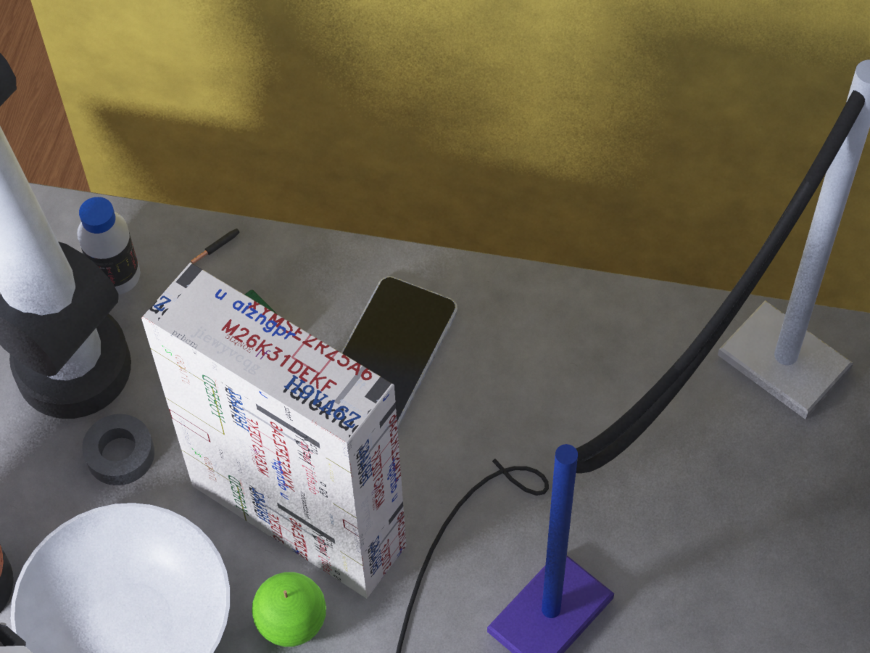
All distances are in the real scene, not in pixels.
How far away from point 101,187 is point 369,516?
76.5 centimetres

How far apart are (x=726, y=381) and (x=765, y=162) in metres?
0.26

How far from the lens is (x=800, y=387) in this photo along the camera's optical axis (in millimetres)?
1628

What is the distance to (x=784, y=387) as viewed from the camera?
162.8cm

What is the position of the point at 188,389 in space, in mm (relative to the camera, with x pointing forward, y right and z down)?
(1417, -187, 48)

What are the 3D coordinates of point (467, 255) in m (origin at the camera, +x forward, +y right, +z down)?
(1.720, 0.030, -0.066)

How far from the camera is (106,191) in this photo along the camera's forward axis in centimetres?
207.1

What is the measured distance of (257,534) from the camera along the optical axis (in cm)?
158.3

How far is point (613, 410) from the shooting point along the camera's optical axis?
1.64 metres

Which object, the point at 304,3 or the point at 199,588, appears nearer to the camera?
the point at 199,588

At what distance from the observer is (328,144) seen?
75.05 inches

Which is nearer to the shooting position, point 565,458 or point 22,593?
point 565,458

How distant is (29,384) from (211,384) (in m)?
0.31

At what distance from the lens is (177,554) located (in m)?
1.56

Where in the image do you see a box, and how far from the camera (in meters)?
(281,427), 1.357 meters

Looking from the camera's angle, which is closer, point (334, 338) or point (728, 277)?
point (334, 338)

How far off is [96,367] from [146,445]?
3.32 inches

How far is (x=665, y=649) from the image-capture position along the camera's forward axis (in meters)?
1.53
